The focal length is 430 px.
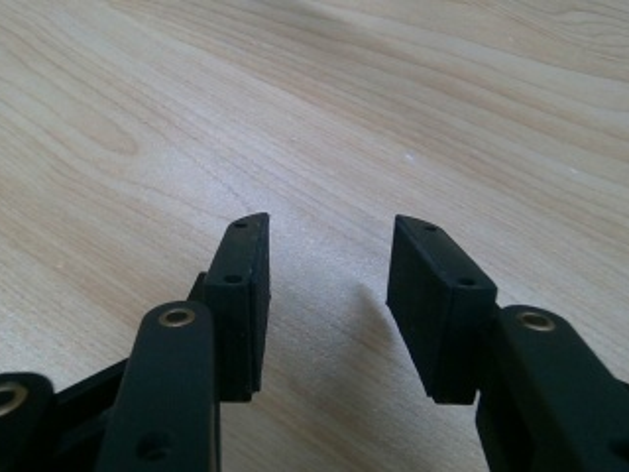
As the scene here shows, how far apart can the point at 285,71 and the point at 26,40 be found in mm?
93

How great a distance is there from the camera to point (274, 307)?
0.370ft

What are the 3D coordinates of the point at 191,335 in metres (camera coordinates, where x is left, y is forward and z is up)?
(0.018, 0.062, -0.015)

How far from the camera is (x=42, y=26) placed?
151 millimetres

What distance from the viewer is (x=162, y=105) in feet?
0.46

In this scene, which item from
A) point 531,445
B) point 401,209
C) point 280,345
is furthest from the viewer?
point 401,209

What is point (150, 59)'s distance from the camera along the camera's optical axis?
14.8 centimetres

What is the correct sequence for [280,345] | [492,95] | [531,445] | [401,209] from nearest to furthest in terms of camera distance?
[531,445]
[280,345]
[401,209]
[492,95]

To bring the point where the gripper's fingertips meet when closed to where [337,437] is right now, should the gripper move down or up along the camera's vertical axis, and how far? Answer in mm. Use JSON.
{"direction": "down", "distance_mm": 41}

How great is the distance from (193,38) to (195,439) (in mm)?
148

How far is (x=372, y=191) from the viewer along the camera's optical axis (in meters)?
0.13

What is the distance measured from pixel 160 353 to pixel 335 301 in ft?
0.21

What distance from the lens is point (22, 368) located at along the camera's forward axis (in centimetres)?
9.9

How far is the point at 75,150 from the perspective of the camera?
0.421 ft

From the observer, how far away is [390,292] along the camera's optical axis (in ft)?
0.35

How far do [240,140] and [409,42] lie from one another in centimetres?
8.0

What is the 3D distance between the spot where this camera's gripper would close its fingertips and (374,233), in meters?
0.02

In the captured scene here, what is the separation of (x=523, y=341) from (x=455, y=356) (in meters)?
0.01

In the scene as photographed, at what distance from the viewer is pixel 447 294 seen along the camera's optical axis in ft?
0.23

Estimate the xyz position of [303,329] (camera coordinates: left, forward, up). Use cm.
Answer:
(0.3, 11.1, -2.4)

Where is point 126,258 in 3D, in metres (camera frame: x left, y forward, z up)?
(0.051, 0.114, -0.006)

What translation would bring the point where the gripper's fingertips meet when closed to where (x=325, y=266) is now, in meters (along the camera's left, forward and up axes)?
(0.001, 0.007, -0.002)

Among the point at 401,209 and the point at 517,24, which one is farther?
the point at 517,24

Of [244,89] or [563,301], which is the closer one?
[563,301]

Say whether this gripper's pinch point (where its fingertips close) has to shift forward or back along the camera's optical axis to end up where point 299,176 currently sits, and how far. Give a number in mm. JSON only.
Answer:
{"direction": "forward", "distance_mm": 20}

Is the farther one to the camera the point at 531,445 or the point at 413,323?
the point at 413,323

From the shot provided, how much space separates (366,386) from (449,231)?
2.07 inches
